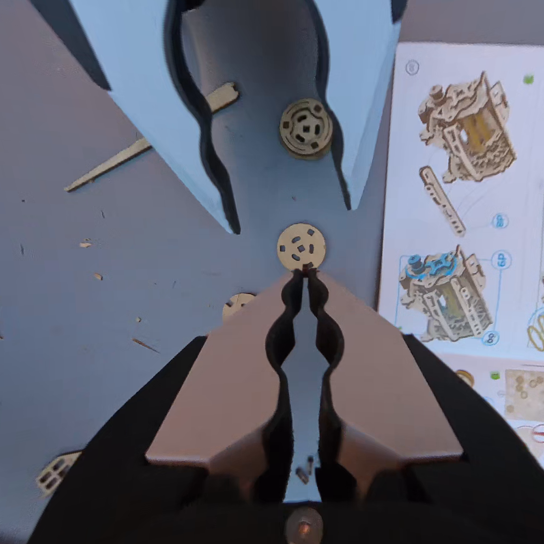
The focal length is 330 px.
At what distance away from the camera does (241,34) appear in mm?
178

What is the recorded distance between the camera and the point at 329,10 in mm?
91

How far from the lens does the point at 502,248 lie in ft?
0.510

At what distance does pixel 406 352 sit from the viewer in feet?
0.276

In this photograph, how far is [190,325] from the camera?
0.610 feet

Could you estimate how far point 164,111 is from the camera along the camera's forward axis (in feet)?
0.361

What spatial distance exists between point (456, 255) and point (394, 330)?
9.3 centimetres

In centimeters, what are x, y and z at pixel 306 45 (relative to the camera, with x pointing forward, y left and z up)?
(17.3, -1.9, 11.1)

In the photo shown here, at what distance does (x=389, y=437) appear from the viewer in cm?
6.2

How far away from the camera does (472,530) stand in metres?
0.043

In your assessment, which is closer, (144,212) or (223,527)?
(223,527)

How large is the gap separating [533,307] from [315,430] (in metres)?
0.133

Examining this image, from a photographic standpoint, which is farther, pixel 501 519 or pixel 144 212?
pixel 144 212

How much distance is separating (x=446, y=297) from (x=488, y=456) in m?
0.117

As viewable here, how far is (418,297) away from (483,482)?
0.389ft

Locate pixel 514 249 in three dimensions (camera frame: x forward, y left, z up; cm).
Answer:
(15.4, -12.5, 1.1)

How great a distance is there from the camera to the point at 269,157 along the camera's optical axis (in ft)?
0.581

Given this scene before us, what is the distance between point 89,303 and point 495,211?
0.729 ft

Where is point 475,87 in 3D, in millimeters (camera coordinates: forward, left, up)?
(159, -101, 90)
